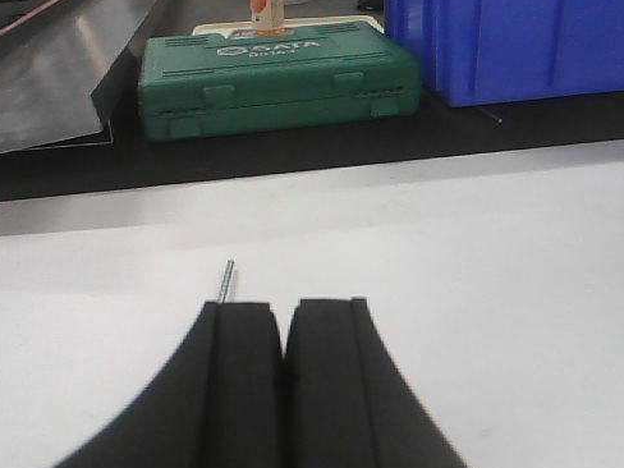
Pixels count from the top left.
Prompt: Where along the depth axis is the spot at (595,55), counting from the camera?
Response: 77.9 centimeters

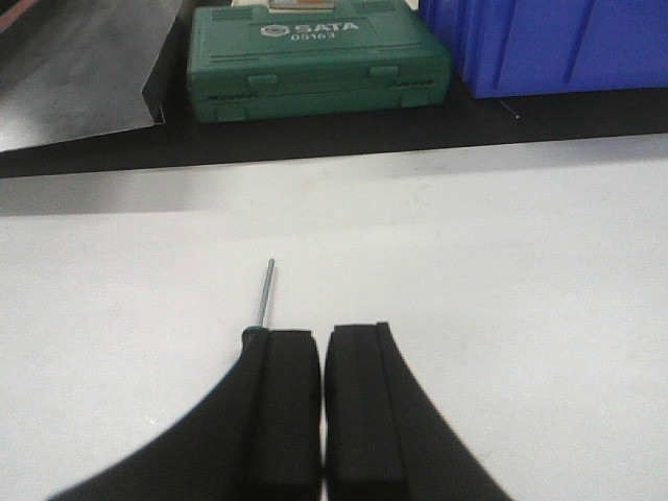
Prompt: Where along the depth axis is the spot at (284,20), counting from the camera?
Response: 75.6 centimeters

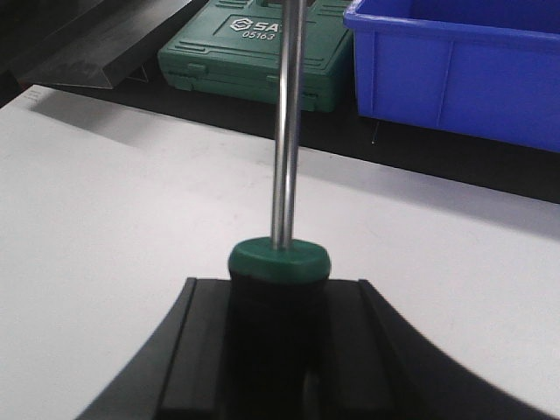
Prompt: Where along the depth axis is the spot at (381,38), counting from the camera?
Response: 58.2 centimeters

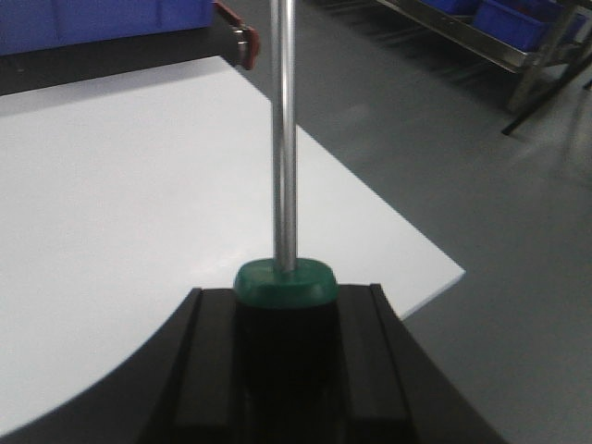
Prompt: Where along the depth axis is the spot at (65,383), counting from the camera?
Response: 45.1 centimeters

